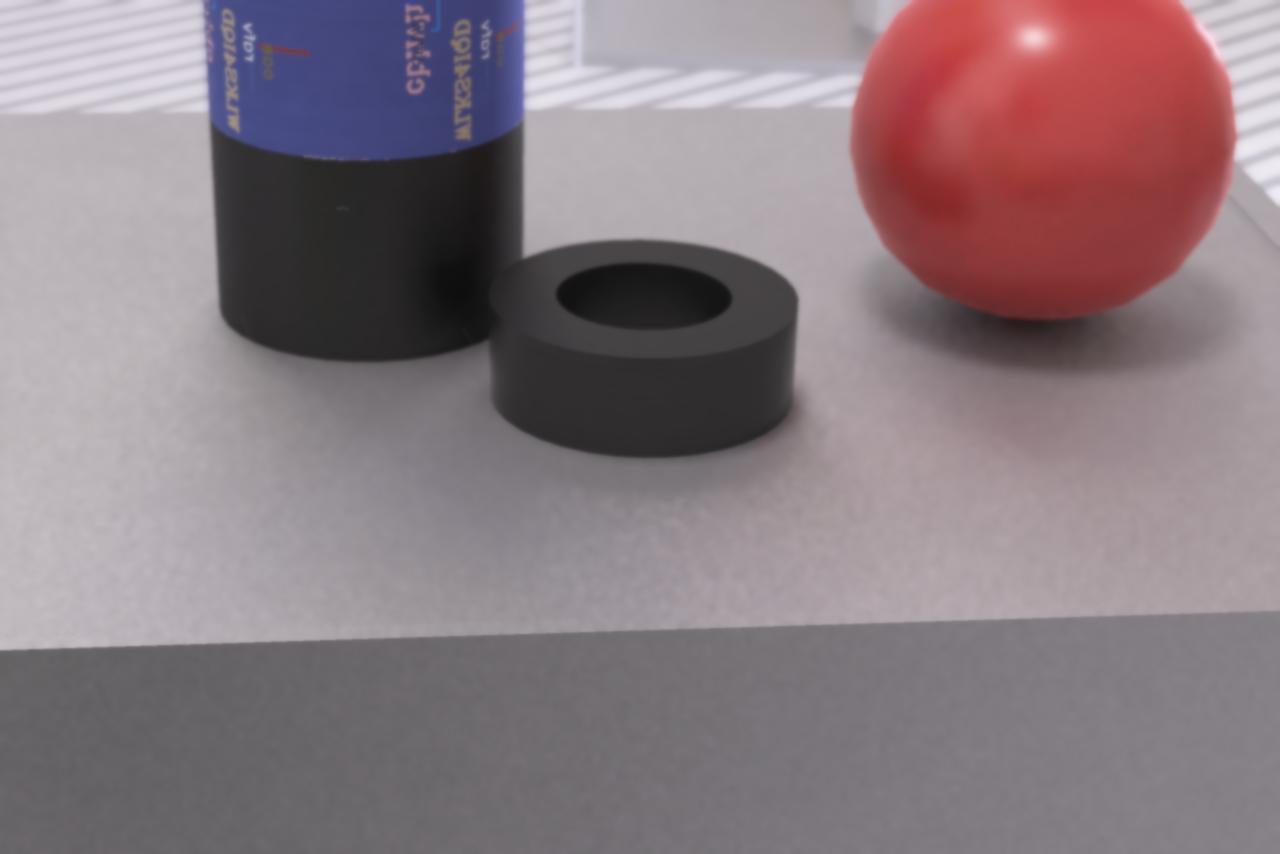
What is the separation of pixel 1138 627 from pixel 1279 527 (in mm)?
42

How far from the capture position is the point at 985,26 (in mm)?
449

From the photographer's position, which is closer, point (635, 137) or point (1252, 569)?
point (1252, 569)

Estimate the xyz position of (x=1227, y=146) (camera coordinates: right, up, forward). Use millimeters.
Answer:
(111, 53, 459)

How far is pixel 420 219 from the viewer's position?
0.45 m

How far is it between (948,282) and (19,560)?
18.4 centimetres

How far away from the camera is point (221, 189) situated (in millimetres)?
457

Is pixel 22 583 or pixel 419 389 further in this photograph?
pixel 419 389

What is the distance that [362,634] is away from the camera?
1.201 feet

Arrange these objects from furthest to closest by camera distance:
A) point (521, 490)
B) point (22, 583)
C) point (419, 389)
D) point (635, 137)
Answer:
point (635, 137), point (419, 389), point (521, 490), point (22, 583)

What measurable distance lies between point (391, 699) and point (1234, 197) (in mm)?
265

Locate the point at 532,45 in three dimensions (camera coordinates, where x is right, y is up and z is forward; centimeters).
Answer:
(-11.0, 38.9, 248.0)

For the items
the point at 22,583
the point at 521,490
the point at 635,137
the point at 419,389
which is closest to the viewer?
the point at 22,583

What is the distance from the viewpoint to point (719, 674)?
1.227 ft

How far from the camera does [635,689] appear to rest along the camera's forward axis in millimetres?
374

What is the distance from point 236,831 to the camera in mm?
377

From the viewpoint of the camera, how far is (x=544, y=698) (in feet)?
1.22

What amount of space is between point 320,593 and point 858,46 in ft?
7.02

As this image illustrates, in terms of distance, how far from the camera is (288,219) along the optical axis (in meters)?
0.45

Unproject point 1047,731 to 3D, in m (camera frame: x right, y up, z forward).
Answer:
(0.064, -0.048, 0.385)

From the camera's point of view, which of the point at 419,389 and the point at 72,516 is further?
the point at 419,389

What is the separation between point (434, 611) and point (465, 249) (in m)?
0.10

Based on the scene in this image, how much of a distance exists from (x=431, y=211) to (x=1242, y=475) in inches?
6.01
